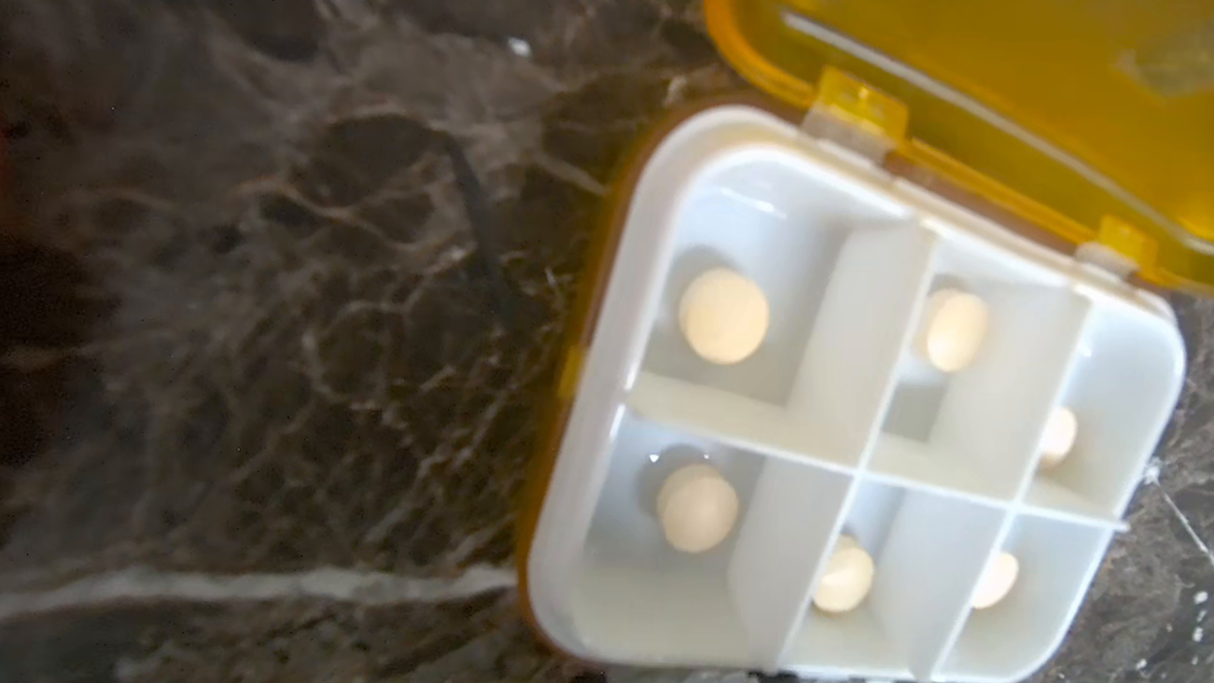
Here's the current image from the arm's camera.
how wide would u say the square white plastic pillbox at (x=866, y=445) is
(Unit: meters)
0.064 meters.
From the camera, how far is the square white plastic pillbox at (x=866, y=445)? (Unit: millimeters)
82 millimeters.
